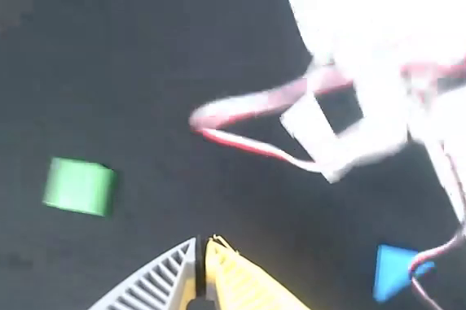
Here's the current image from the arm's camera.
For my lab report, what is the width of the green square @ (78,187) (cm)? Somewhere near 5.1 cm.
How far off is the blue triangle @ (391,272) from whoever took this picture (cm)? Roughly 24.7 cm from the viewpoint.
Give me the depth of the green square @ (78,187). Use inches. It's roughly 10.6 in from the lens.
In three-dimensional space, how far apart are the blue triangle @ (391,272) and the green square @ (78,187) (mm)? approx 224 mm
